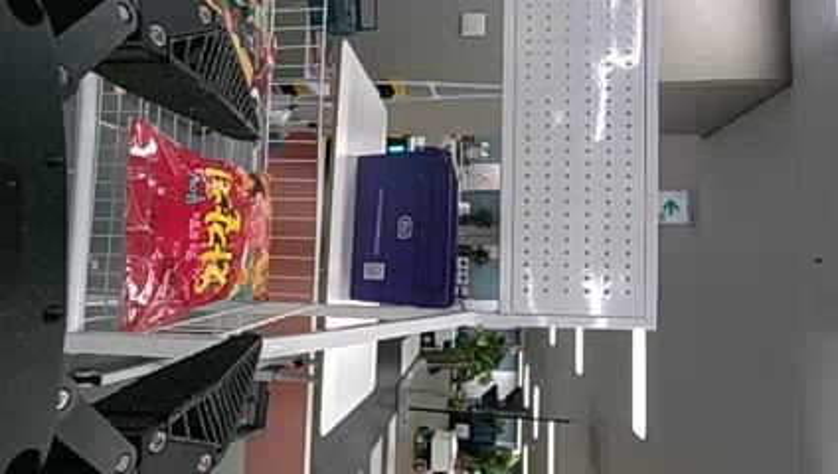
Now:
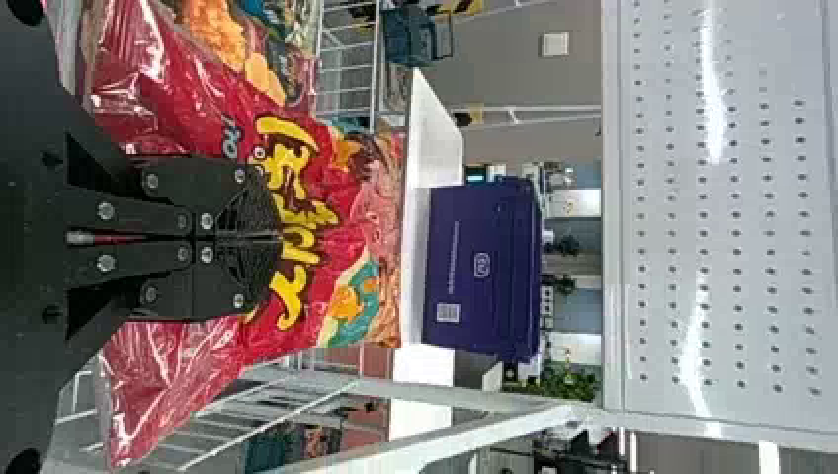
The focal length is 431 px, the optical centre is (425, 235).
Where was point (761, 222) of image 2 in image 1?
[603, 181]
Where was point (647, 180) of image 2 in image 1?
[531, 150]
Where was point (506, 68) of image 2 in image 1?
[428, 43]
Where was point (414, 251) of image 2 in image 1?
[343, 215]
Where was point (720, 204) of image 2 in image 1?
[578, 168]
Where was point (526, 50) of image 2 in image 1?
[446, 28]
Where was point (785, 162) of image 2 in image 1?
[619, 141]
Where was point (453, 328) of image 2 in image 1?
[379, 285]
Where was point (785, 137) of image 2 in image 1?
[620, 123]
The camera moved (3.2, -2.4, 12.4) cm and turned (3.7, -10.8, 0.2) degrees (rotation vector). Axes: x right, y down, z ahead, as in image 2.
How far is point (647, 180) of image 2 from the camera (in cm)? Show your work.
Same point in image 1: (531, 150)
Lens distortion: small
Without the rotation = (531, 150) rotated by (-3.7, 10.8, -0.2) degrees = (620, 173)
Parallax in x = 620 - 647 = -27 px
Pixels from centre = 620 - 425 = 195 px
Depth = (focal length × move right - pixels from centre × move ahead) / parallax = (431 × 3.2 - 195 × 12.4) / (-27) = (1379.2 - 2418) / (-27) = -1038.8 / (-27) = 38.5 cm
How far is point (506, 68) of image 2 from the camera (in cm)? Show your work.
Same point in image 1: (428, 43)
Lens distortion: small
Without the rotation = (428, 43) rotated by (-3.7, 10.8, -0.2) degrees = (509, 72)
Parallax in y = 72 - 68 = 4 px, too small to triangulate
Depth by eye ≈ 224.5 cm
